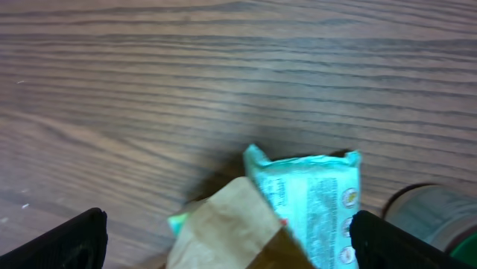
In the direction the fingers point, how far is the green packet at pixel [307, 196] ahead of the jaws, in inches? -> 1.9
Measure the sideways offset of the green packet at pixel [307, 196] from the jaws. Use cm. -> right by 4.4
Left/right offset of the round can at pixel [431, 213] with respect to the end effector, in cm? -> right by 11.0
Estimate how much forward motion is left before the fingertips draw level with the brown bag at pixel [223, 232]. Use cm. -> 3.4
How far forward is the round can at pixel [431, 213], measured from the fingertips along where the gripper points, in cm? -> 3.3
